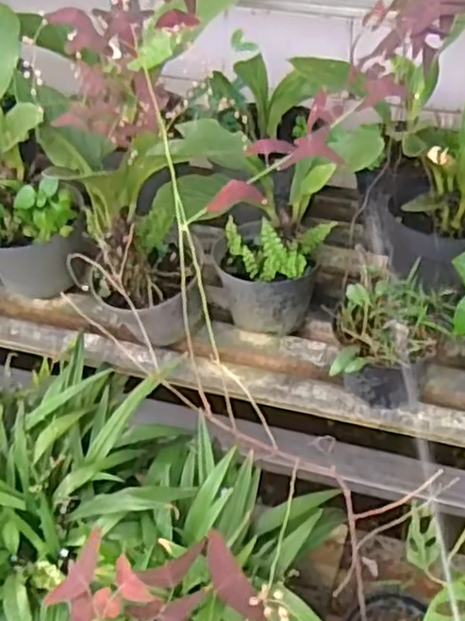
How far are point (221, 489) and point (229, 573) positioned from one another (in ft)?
1.524

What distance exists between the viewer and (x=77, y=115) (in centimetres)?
75.0

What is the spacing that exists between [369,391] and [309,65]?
1.636 feet

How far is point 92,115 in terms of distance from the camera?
2.467 ft

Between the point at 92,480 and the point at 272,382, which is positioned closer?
the point at 92,480

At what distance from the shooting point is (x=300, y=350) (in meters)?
1.050

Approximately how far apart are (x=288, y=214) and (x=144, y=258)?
216mm

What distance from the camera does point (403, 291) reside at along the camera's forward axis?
0.924 metres

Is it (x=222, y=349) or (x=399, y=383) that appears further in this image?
(x=222, y=349)

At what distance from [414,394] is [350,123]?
454mm

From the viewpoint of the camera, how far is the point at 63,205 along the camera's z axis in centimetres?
105.0

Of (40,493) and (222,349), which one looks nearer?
(40,493)

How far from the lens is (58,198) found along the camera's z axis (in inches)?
41.02

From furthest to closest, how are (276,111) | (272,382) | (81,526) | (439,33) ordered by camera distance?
(276,111) > (272,382) > (81,526) > (439,33)

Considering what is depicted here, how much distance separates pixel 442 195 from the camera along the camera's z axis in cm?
99.4

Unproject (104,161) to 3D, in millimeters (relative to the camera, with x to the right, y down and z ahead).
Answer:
(-174, -204, 981)

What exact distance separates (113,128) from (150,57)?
0.836 feet

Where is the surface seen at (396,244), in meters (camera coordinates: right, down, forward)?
(0.247, -0.098, 1.037)

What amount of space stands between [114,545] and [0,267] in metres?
0.487

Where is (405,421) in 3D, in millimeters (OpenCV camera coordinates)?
(237, 152, 945)

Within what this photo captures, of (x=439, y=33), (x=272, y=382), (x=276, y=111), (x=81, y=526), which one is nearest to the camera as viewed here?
(x=439, y=33)

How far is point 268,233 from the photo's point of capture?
0.974 meters

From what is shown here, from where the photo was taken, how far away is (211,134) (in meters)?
0.950
